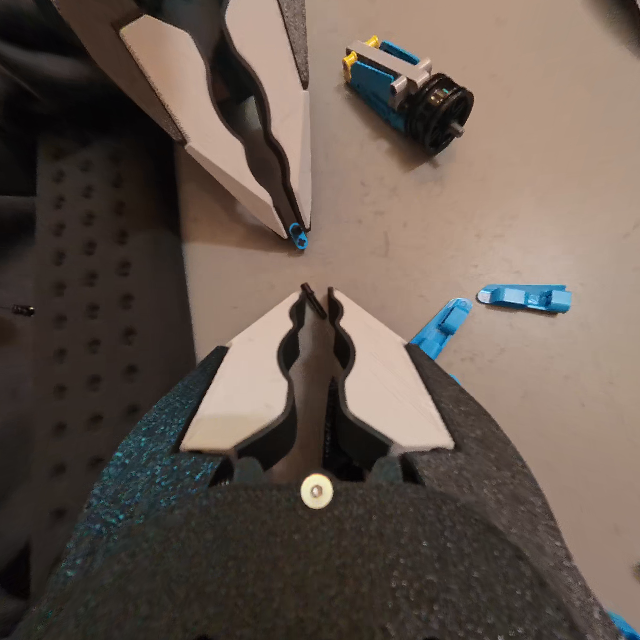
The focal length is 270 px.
Query: Out of the surface at (31, 496) and the surface at (426, 365), which is closer in?
Result: the surface at (426, 365)
Query: I want to know how far the thin black pin at pixel (314, 300) is from the camera.
Result: 15.7 centimeters
Query: Say the depth of the surface at (639, 212).
Result: 13.7 centimeters
Query: How far is the surface at (121, 251) to the thin black pin at pixel (314, 300)?
Result: 12.4 centimeters
Query: What's the range from the camera to the surface at (137, 359)?
Result: 15.1 centimeters
Query: distance from camera to the surface at (121, 251)?
Result: 16.7 centimeters
Query: Please tell me the depth of the surface at (3, 32) as seen from the camera.
Result: 14.9 centimeters
